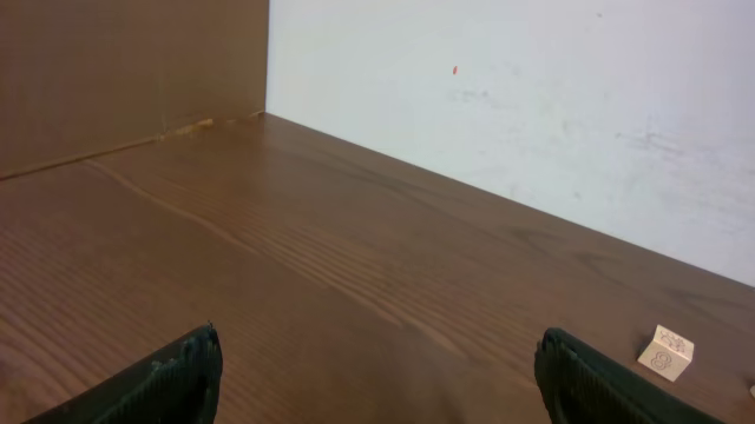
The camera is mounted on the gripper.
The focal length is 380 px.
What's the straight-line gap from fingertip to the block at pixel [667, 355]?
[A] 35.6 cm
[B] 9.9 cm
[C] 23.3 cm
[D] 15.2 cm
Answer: A
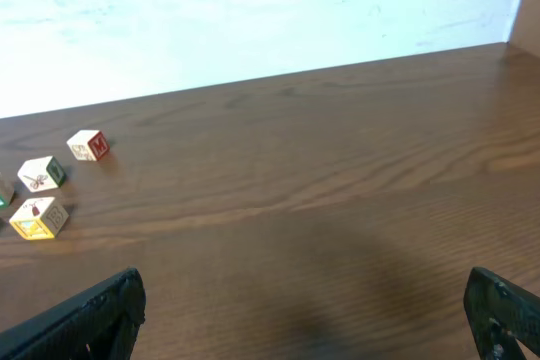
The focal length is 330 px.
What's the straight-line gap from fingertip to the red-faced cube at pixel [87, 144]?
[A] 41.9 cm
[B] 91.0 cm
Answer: A
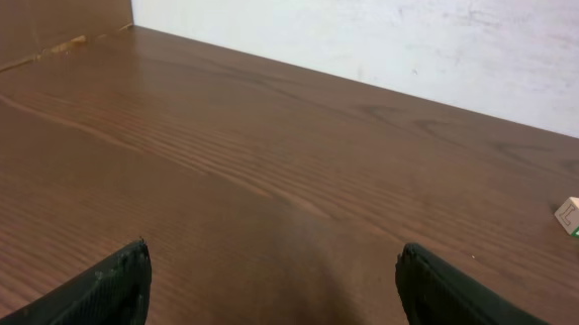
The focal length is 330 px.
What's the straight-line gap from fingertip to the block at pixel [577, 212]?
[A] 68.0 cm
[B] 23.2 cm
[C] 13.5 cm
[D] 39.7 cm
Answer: D
